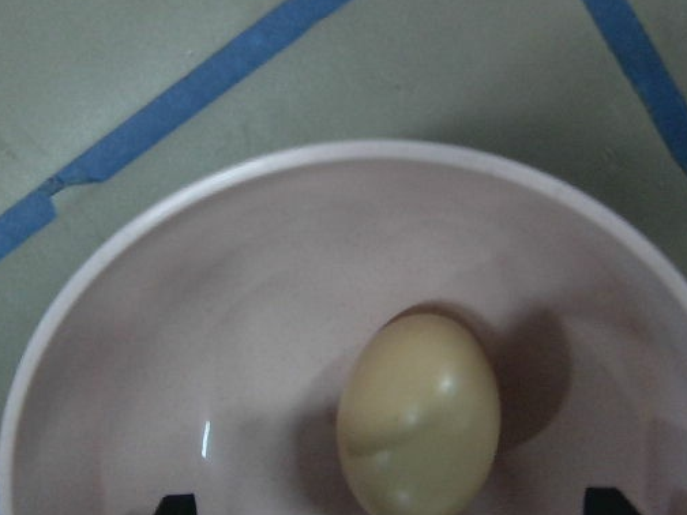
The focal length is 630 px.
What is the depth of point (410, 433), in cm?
15.8
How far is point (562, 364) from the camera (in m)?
0.165
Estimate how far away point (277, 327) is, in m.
0.181
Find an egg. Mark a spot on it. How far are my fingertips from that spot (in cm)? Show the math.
Where the fingertips would meet: pixel (385, 508), depth ≈ 16.0 cm
Egg: pixel (419, 405), depth ≈ 15.9 cm
Forward = object depth − fingertip depth = 15.9 − 16.0 = -0.1 cm
Right of the fingertips ≈ 0.8 cm
Down from the fingertips ≈ -2.6 cm
Total distance = √(forward² + right² + down²) = √((-0.1)² + 0.8² + (-2.6)²) = 2.7 cm
